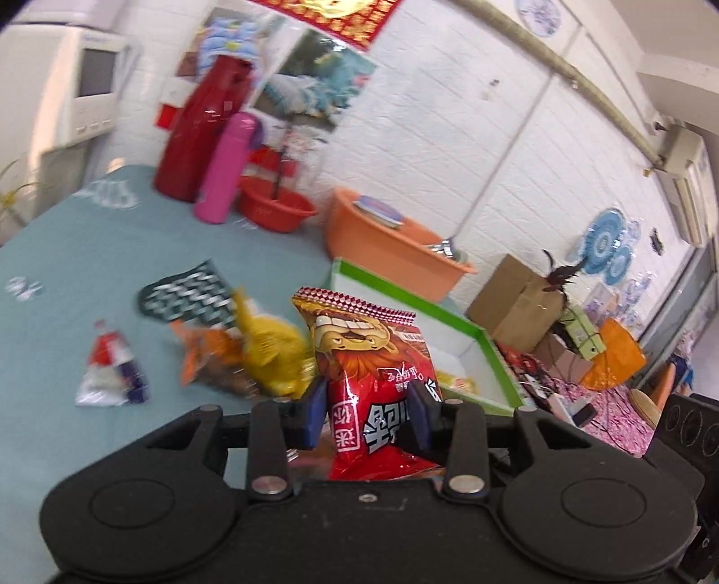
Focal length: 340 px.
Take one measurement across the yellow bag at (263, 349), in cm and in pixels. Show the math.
Actual size ≈ 5.5 cm
Endpoints: (248, 373), (284, 319)
Size in pixels = √((284 − 248)² + (373 − 319)²) = 65 px
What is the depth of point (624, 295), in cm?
135.7
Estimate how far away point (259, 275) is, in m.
0.46
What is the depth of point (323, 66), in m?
0.57
